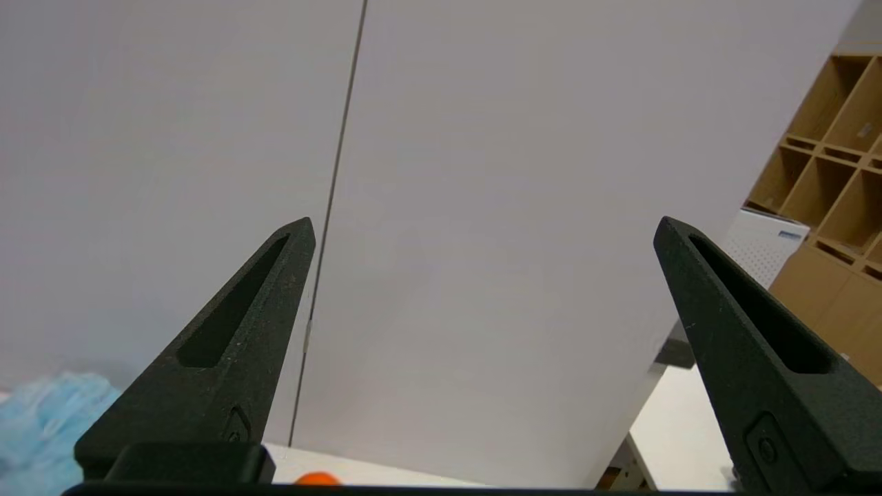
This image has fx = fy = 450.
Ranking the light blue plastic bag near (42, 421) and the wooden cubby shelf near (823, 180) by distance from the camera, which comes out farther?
the wooden cubby shelf

